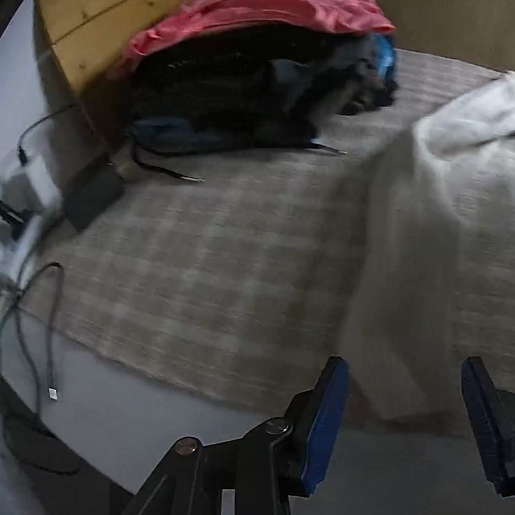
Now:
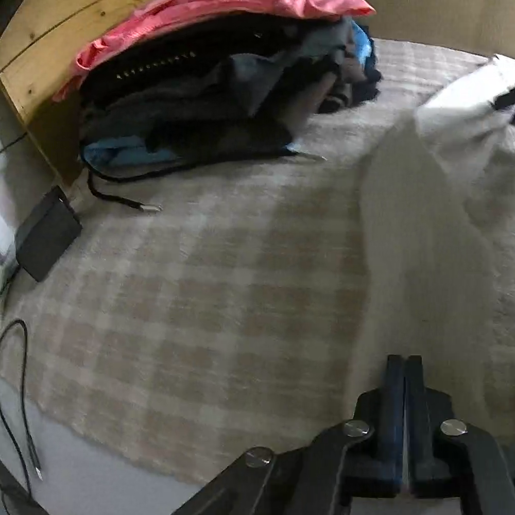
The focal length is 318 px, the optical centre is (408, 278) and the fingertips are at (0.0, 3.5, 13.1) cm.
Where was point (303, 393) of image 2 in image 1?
[305, 333]
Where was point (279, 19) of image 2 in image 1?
[313, 32]
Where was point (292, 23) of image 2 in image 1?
[324, 36]
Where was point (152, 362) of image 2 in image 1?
[183, 300]
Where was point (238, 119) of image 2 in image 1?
[274, 114]
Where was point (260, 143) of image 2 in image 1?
[290, 136]
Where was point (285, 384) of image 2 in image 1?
[290, 327]
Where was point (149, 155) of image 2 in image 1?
[192, 136]
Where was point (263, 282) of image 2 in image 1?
[283, 245]
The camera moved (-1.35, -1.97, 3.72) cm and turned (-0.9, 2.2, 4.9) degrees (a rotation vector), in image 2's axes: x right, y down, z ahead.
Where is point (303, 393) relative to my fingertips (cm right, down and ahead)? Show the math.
Match in image 1: (305, 333)
Lens distortion: too large to triangulate
Estimated depth ≈ 12.8 cm
Right of the camera ≈ -4.6 cm
Down from the camera ≈ 5.0 cm
Offset = (right, down, depth) - fingertips = (-4.6, 5.0, 12.8) - (0.0, 3.5, 13.1) = (-4.6, 1.5, -0.3) cm
Would the fingertips close on that exact spot? maybe
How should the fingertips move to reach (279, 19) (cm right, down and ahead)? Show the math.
Match in image 1: (313, 32)
Lens distortion: too large to triangulate
Estimated depth ≈ 14.6 cm
Right of the camera ≈ -8.6 cm
Down from the camera ≈ -17.4 cm
Offset = (right, down, depth) - fingertips = (-8.6, -17.4, 14.6) - (0.0, 3.5, 13.1) = (-8.6, -20.9, 1.5) cm
Would the fingertips close on that exact spot? no
